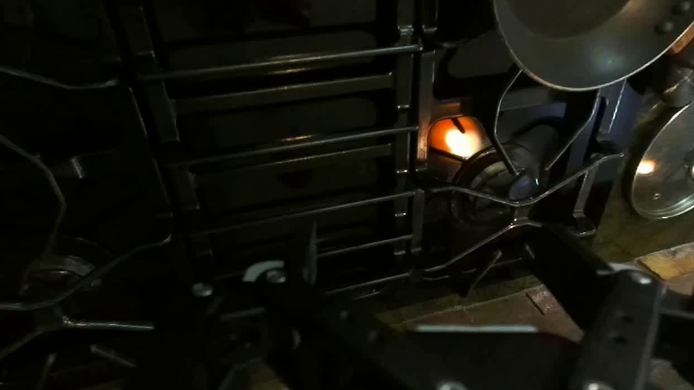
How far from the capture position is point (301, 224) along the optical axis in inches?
15.97

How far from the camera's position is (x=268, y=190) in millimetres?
378

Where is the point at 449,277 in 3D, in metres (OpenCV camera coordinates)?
(0.122, 0.099, 0.490)

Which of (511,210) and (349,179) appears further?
(511,210)

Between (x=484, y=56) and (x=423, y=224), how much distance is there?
7.31 inches

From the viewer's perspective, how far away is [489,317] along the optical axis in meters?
0.562

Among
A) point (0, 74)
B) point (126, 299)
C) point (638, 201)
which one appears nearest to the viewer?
point (0, 74)

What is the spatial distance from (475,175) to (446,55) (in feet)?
0.458

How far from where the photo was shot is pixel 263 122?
13.45 inches

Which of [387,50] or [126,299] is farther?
[126,299]

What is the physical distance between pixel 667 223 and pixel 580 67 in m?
0.434

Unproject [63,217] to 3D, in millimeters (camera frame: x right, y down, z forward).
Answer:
(-234, 19, 339)

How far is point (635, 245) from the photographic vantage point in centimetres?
61.5

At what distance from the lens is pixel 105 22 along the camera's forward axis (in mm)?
272

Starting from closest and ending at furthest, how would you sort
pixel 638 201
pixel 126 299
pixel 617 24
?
pixel 617 24 < pixel 126 299 < pixel 638 201

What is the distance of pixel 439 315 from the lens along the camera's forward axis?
561mm

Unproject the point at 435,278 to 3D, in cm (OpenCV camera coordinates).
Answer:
(10.4, 9.8, 48.0)

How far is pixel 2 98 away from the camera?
28.6cm

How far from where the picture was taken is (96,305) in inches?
15.82

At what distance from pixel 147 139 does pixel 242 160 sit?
7.6 centimetres

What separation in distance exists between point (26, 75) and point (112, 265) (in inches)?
6.73

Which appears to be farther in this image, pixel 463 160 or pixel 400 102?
pixel 463 160

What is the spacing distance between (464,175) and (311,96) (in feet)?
0.614
